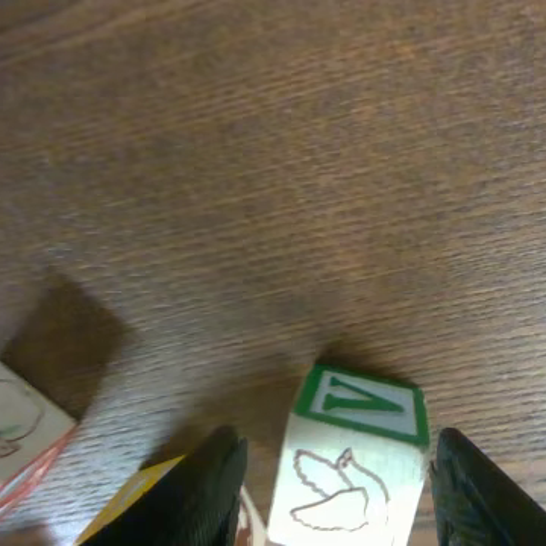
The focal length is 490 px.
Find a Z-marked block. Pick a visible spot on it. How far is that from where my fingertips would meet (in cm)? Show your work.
Where the fingertips would meet: at (334, 452), depth ≈ 9.5 cm
Z-marked block: at (351, 475), depth ≈ 9.7 cm
Forward = object depth - fingertip depth = 9.7 - 9.5 = 0.2 cm
Right of the fingertips ≈ 0.3 cm
Down from the fingertips ≈ 0.6 cm
Straight-line distance = √(forward² + right² + down²) = √(0.2² + 0.3² + 0.6²) = 0.7 cm
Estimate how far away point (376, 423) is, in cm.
10.1
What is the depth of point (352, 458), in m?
0.10
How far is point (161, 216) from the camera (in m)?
0.13
